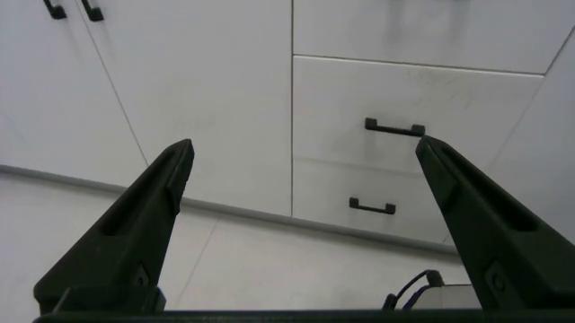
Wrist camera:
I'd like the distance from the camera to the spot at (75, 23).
approximately 21.1 in
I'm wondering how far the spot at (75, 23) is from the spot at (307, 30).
approximately 16.9 in
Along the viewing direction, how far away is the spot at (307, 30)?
approximately 18.0 in
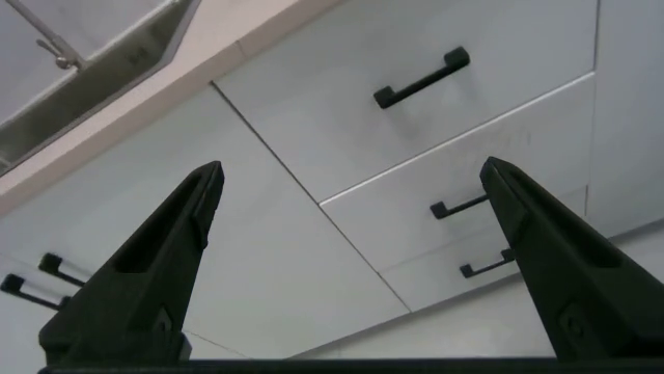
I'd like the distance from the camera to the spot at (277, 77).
approximately 13.8 in
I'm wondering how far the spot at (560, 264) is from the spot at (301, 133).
approximately 13.3 in
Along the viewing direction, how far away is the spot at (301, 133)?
approximately 15.8 in
